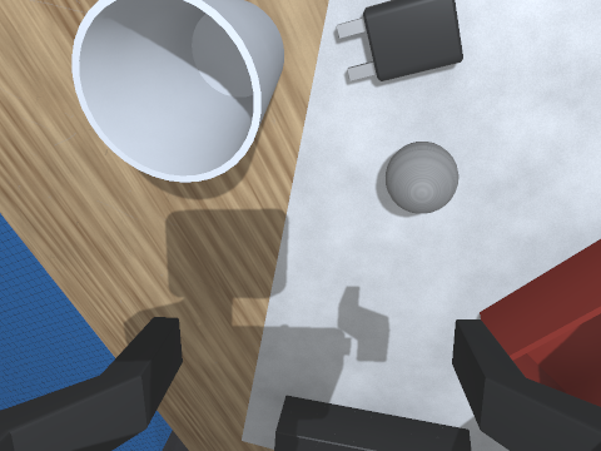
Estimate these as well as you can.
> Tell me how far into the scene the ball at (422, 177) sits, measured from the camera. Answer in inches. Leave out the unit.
9.8
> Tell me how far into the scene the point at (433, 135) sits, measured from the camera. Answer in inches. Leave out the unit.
10.8
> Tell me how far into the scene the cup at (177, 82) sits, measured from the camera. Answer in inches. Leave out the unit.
10.3
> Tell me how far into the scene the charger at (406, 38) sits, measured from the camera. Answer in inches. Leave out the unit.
9.4
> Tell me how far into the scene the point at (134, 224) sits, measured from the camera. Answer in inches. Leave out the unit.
13.7
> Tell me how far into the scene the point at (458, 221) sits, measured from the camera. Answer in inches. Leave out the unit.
11.7
